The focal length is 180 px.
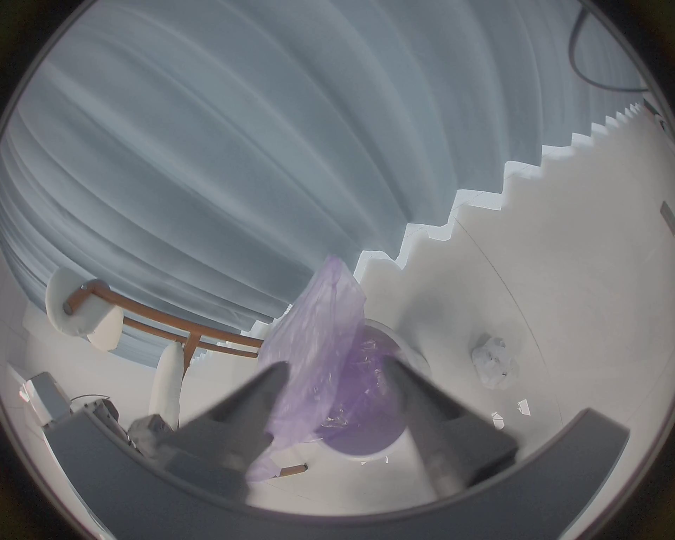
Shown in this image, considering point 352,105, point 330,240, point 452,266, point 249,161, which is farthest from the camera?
point 330,240

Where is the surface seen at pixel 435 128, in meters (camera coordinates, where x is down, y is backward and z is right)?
(-0.297, -0.291, 0.204)

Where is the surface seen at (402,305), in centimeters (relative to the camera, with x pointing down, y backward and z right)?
(9.3, -48.2, 17.9)

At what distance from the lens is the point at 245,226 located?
0.481 m

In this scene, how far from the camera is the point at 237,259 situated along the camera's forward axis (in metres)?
0.482

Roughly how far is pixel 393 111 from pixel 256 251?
49.1cm

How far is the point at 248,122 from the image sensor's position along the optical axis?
263mm

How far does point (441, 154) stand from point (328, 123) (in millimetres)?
255

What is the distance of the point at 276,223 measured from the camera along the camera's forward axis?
0.415 meters

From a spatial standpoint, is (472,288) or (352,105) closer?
(352,105)

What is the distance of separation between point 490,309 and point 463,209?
0.301 meters

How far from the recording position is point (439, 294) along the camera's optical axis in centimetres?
42.5

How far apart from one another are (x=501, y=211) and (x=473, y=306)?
0.275 m

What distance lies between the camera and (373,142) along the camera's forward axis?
1.090ft

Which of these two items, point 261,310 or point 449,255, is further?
point 261,310

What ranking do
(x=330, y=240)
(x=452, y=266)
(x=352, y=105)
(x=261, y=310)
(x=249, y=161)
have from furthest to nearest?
(x=261, y=310), (x=330, y=240), (x=452, y=266), (x=249, y=161), (x=352, y=105)

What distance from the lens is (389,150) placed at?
33.5 cm

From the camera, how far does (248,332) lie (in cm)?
91.7

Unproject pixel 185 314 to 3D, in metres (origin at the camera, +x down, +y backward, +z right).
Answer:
(0.197, -0.666, -0.689)

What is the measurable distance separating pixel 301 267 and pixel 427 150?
1.715 ft

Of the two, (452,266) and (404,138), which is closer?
(404,138)

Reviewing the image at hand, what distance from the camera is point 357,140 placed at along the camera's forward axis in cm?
33.8

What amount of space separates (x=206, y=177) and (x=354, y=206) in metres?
0.320
